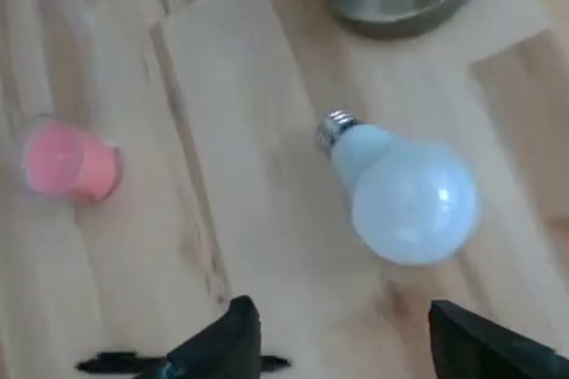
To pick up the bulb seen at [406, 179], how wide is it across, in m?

I'd put it at 0.065 meters.

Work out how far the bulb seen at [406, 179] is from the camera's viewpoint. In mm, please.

192 millimeters from the camera.

